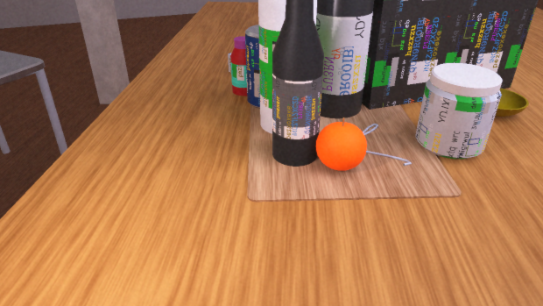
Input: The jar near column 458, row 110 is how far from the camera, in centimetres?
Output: 47.9 cm
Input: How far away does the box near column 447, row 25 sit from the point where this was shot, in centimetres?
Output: 60.5 cm
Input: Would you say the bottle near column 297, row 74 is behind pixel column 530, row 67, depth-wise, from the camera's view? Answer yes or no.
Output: no
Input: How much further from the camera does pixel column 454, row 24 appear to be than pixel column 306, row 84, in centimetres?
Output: 15.9 cm
